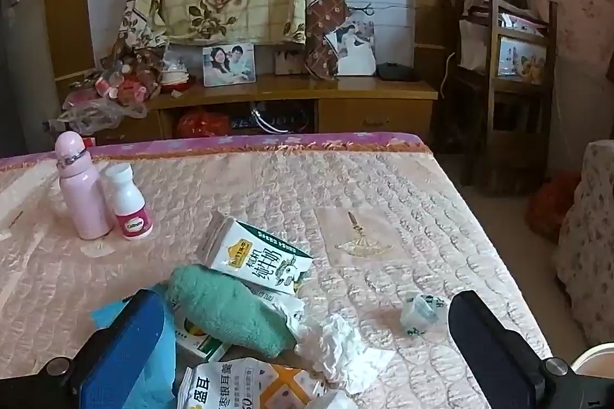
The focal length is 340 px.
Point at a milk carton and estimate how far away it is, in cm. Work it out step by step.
Location: (257, 253)
Endpoints: (243, 280), (266, 231)
Size in pixels = sqrt((266 - 243)^2 + (280 - 231)^2) = 54 px
Physical size: about 4.9 cm
Depth = focal length * physical size / size in pixels = 340 * 4.9 / 54 = 30.9 cm
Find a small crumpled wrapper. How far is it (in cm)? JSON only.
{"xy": [418, 311], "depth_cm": 29.8}
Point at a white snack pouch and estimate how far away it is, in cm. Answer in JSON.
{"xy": [243, 405], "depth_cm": 22.7}
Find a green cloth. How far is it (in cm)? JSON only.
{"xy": [231, 315], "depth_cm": 26.2}
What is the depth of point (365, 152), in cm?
68.5
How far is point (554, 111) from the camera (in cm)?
118.4
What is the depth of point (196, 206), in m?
0.523
